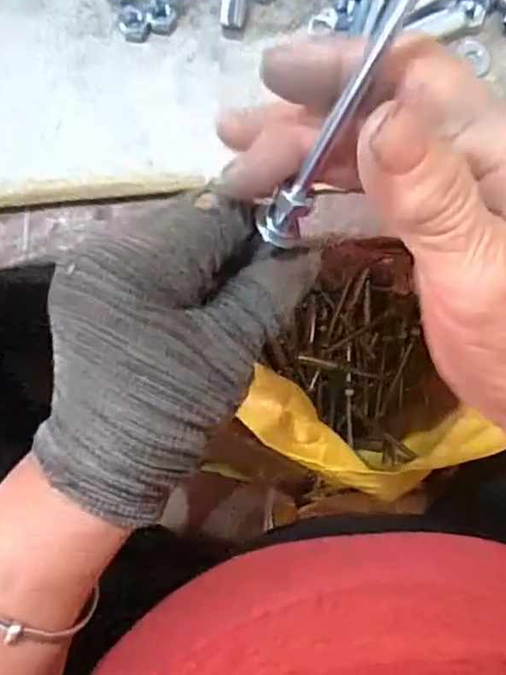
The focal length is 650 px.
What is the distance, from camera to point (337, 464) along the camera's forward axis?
1.239ft

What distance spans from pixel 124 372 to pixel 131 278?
31 millimetres

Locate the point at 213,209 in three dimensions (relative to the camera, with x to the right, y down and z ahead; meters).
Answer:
(-0.013, -0.043, 0.224)

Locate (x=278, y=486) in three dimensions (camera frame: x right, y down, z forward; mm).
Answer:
(18, 106, 450)

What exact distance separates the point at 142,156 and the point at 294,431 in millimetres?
169

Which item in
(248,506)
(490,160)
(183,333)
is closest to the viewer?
(490,160)

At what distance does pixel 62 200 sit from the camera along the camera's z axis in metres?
0.313

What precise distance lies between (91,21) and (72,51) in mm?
17

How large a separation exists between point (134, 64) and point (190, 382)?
182 millimetres

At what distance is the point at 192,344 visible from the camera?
0.219 meters

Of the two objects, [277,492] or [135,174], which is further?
[277,492]

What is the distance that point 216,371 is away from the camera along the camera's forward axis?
0.738ft

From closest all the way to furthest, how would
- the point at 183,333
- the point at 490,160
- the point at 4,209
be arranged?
the point at 490,160 < the point at 183,333 < the point at 4,209

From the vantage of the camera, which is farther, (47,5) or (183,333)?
(47,5)

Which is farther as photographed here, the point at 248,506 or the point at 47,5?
the point at 248,506

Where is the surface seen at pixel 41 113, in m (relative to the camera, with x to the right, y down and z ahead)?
(-0.099, -0.104, 0.318)

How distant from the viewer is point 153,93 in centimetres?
32.2

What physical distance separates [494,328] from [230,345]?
89 millimetres

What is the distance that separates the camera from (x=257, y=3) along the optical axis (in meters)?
0.330

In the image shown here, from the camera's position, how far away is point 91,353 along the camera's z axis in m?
0.218

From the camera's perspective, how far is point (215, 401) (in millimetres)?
225

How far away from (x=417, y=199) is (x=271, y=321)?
0.082 meters

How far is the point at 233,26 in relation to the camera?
0.324 metres
